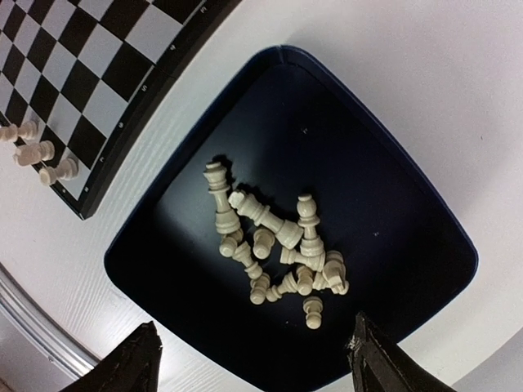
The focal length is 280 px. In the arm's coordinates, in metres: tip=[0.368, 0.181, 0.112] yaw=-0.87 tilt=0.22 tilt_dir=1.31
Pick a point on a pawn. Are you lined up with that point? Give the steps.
Pawn: pixel (66, 171)
Spot straight below the gripper: (272, 232)
Gap right in the image ≈ -0.159 m
Gap up in the image ≈ 0.046 m
Image right, in the arm's axes = (cos(yaw), sin(yaw)) = (cos(-0.87), sin(-0.87)) = (0.645, -0.764)
Image up, in the arm's axes = (-sin(yaw), cos(yaw)) = (0.764, 0.645)
Move = gap right × image right + gap up × image up = -0.159 × (0.645, -0.764) + 0.046 × (0.764, 0.645) = (-0.067, 0.151) m
Target = tip + move = (0.368, 0.181) + (-0.067, 0.151) = (0.301, 0.332) m
Length of the move = √((-0.067)² + 0.151²) = 0.165 m
Lined up (within 0.02 m)? 0.165 ≥ 0.02, so no
